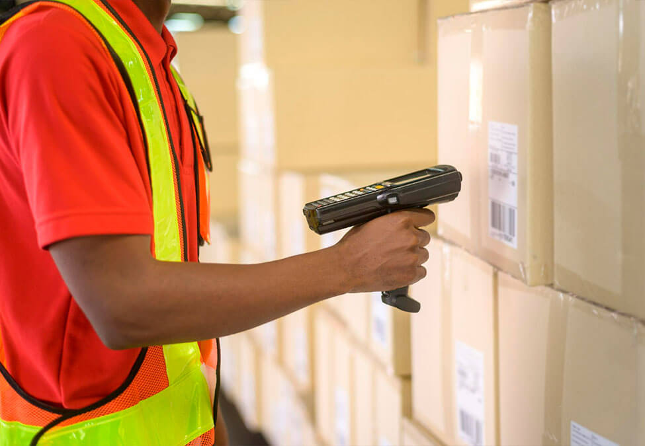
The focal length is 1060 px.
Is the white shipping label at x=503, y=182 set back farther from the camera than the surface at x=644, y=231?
Yes.

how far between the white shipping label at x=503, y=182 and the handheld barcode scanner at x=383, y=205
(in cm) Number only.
20.9

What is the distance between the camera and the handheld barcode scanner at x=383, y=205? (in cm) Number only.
120.6

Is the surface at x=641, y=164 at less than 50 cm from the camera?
No.

